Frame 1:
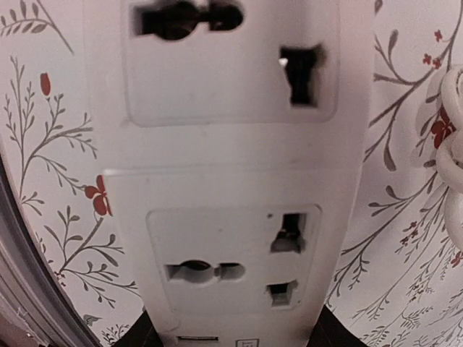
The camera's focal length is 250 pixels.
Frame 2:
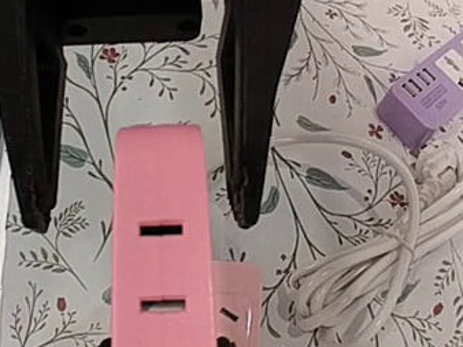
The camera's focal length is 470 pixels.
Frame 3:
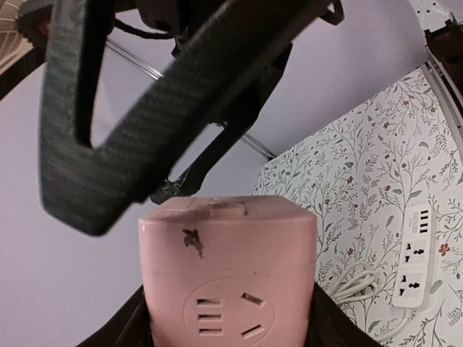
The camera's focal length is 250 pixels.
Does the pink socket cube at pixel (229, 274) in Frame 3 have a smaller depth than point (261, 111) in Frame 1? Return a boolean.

false

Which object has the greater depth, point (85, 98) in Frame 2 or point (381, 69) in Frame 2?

point (381, 69) in Frame 2

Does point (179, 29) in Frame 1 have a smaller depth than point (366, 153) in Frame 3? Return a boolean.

true

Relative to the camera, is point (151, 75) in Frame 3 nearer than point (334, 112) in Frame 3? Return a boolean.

false

